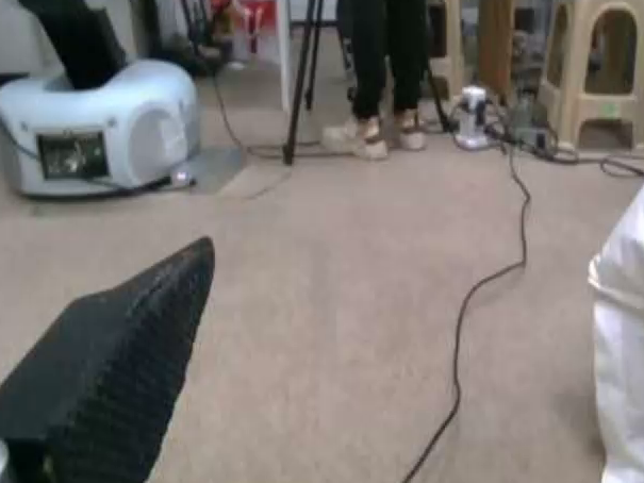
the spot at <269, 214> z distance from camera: 146 centimeters.
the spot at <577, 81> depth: 172 centimeters.
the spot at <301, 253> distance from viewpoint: 128 centimeters.
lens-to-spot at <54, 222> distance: 147 centimeters.
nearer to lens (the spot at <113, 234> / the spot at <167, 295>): The spot at <167, 295>.
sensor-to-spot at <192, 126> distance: 173 centimeters.
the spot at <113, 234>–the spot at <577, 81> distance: 152 centimeters.
